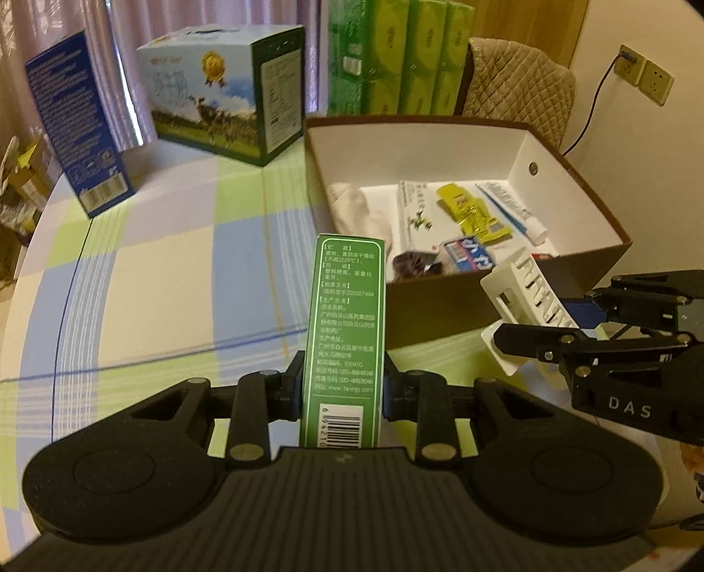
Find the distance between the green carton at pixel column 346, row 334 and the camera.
About 12.1 cm
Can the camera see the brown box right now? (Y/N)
Y
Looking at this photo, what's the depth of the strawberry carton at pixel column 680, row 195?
Not in frame
